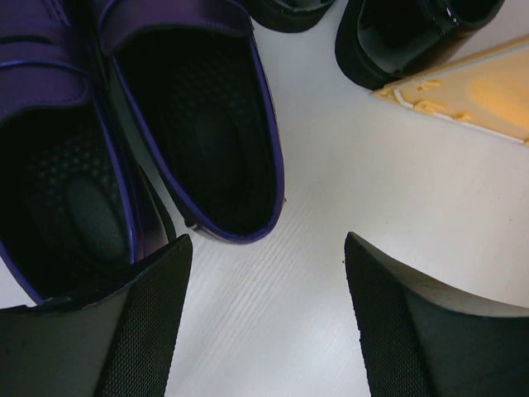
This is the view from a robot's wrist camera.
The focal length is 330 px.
If the photo is flipped horizontally, on which side of the dark purple shoe located at <81, 210> would the black shoe located at <390, 40> appear: left or right?
=> left
Suppose a calibration error shifted a marker from the dark purple shoe located at <81, 210> to the black shoe located at <390, 40>. In which direction is the shift, right or left?
=> right
In a Cartesian frame with y pointing up over the image, would subtracting the y of the dark purple shoe located at <81, 210> from the y of the black shoe located at <390, 40> give a negative or positive number?
=> positive
